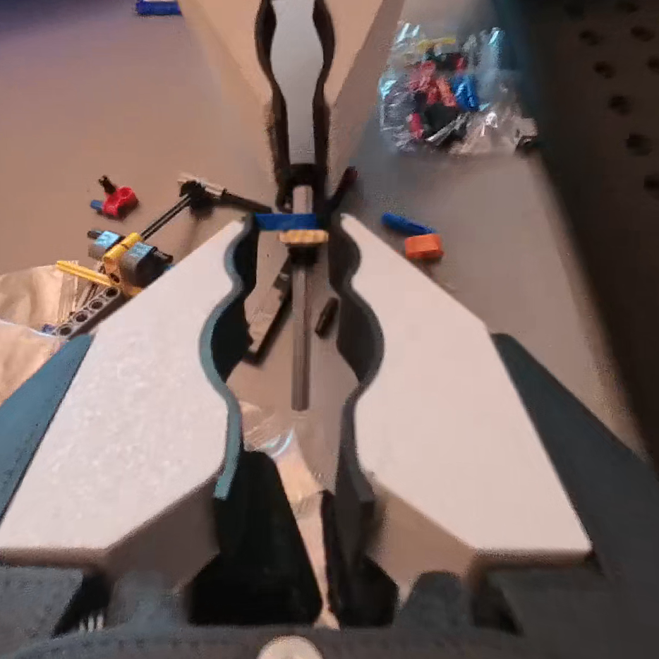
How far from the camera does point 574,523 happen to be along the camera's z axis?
0.228 feet

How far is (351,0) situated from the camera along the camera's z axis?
0.13 metres

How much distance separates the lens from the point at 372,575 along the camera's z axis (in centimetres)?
19.2

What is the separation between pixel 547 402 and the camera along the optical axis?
8.5 cm

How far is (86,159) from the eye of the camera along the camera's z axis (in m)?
0.28

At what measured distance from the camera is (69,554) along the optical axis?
6.3cm

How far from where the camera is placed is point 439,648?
0.05 meters

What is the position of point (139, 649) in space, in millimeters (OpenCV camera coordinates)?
(-17, 28, 53)

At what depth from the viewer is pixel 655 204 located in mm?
219

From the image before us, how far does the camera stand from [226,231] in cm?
12.1
